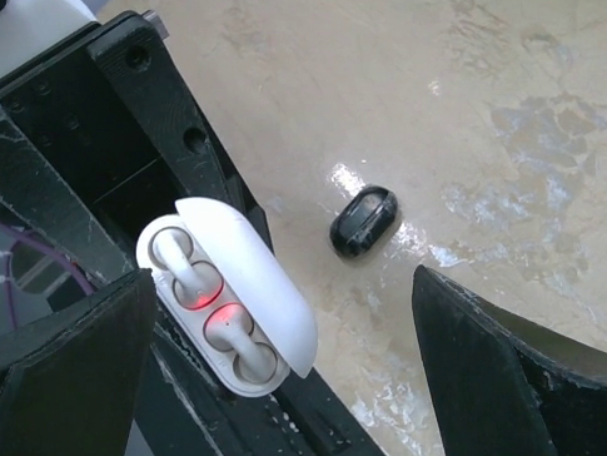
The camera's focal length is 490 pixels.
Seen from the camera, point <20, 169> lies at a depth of 15.2 cm.
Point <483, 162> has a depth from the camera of 42.3 cm.
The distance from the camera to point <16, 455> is 7.2 cm.
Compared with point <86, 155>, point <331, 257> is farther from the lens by 25.8 cm.
